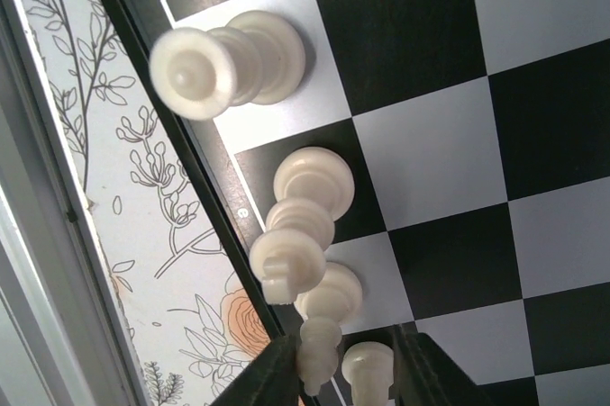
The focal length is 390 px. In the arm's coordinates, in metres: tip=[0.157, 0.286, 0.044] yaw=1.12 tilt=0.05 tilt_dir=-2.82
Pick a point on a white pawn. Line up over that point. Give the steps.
White pawn: at (225, 67)
Going straight down, the gripper lands at: (356, 304)
Offset right in the image: about -0.016 m
Offset up in the image: about 0.068 m
Image right, in the arm's axes = (cos(yaw), sin(yaw)) = (cos(1.12), sin(1.12)) = (0.436, 0.900)
Image up, in the arm's axes = (-sin(yaw), cos(yaw)) = (-0.900, 0.436)
Move = offset right * image right + offset up * image up = -0.016 * (0.436, 0.900) + 0.068 * (-0.900, 0.436) = (-0.068, 0.015) m
New position = tip + move = (0.157, 0.286) + (-0.068, 0.015) = (0.089, 0.301) m
Distance to move = sqrt((-0.068)^2 + 0.015^2) = 0.070 m
Lined up before moving (within 0.02 m)? 0.070 >= 0.02, so no
